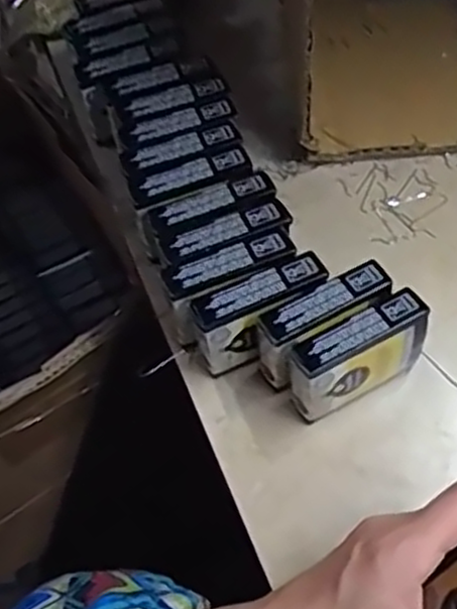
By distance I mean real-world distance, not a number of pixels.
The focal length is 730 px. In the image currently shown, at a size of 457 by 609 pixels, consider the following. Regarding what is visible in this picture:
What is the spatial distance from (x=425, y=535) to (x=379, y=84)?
1.127 feet

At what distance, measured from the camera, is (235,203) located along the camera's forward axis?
1.352ft

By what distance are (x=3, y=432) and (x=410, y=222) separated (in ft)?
0.98

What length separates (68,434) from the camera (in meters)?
0.55

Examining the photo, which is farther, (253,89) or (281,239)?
(253,89)

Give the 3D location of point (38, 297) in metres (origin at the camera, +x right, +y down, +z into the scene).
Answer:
(-0.186, -0.006, 0.722)

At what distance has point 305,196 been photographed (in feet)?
1.57

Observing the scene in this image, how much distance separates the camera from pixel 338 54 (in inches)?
21.49

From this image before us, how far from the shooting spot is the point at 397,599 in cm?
28.5

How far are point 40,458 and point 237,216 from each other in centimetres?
26.2

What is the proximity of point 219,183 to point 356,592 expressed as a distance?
0.766 feet

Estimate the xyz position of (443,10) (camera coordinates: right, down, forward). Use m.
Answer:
(0.158, -0.216, 0.548)

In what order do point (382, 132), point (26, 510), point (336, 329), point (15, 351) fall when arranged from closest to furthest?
point (336, 329) < point (382, 132) < point (26, 510) < point (15, 351)

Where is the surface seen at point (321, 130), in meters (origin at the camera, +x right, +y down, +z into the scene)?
(0.062, -0.116, 0.492)

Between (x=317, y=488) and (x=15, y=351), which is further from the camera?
(x=15, y=351)

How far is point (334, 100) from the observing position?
0.52 meters

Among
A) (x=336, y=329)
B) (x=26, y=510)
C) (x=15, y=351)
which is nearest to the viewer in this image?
(x=336, y=329)

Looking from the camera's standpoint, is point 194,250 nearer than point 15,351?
Yes

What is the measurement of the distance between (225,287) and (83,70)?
197 mm

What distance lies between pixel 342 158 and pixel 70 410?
0.853 feet

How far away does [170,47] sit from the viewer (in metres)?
0.47

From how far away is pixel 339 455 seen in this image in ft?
1.26

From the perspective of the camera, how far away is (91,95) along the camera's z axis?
475mm
